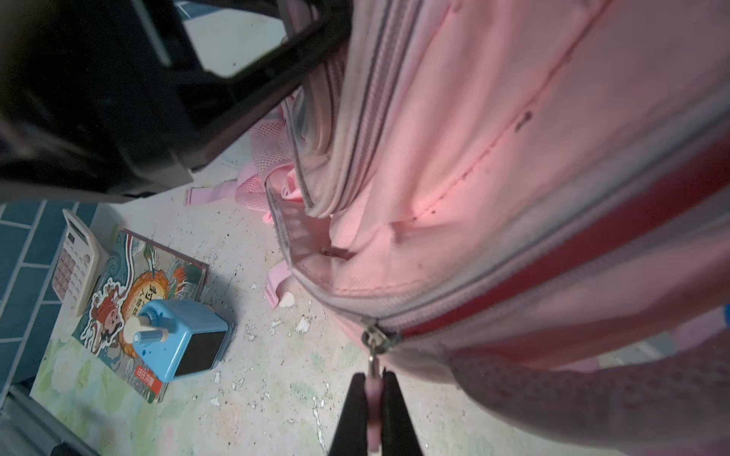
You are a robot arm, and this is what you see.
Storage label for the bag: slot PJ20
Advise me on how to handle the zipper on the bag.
Grip the pull tab firmly and draw it smoothly along the zipper track, keeping loose fabric out of the teeth.
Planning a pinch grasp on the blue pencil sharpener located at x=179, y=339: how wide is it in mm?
about 100 mm
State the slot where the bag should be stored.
Slot PJ20
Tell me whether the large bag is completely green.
No, the bag is mostly pink.
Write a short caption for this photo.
A gripper closes on the zipper pull of a pink bag, with a few small items on the worn surface beside it.
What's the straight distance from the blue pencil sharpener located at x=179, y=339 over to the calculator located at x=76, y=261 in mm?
about 363 mm
